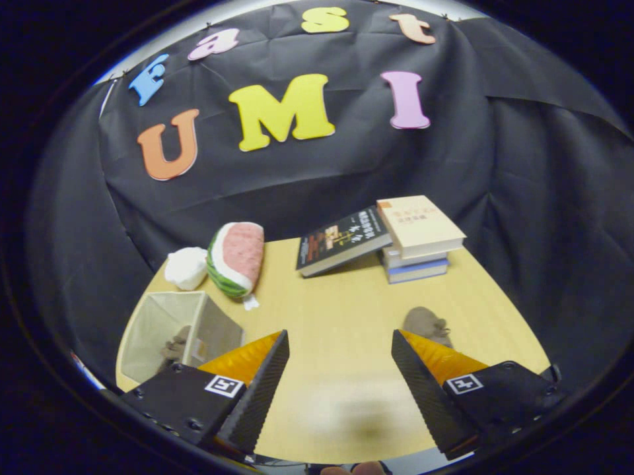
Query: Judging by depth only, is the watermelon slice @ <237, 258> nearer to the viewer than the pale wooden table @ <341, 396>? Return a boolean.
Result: False
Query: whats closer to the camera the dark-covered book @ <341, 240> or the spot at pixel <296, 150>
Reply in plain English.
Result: The dark-covered book @ <341, 240> is closer.
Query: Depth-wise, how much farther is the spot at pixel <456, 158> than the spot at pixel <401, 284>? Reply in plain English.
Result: My estimate is 9.1 in.
